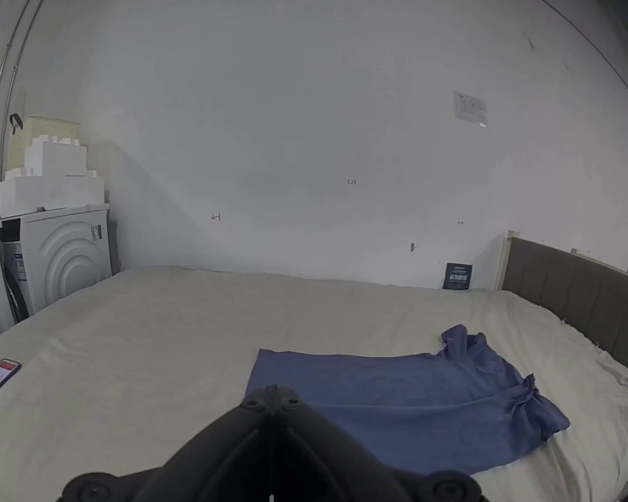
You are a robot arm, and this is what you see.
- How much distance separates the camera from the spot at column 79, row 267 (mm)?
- 844 millimeters.
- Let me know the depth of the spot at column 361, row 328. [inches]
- 28.3 inches.
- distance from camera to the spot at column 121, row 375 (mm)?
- 376 millimeters.
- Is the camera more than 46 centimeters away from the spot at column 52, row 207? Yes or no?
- Yes.
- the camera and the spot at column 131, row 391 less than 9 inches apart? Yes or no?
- No.
